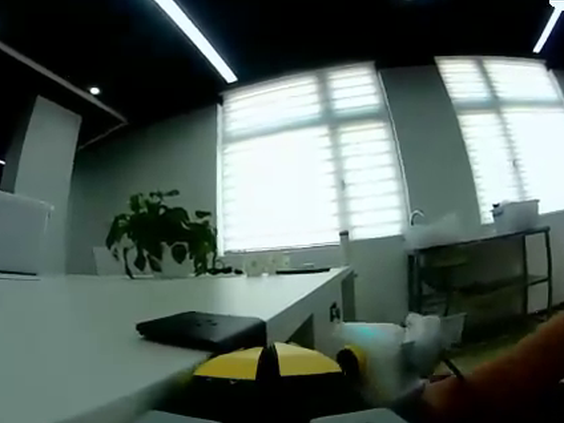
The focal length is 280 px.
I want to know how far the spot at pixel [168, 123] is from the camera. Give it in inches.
124.4 in
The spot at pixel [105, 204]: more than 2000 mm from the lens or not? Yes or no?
Yes
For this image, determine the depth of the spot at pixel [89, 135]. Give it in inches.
134.5 in
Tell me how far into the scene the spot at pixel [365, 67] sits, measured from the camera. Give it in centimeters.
259.1 cm
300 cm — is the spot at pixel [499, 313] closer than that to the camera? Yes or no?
Yes
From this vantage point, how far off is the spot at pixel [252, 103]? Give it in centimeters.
289.1 cm
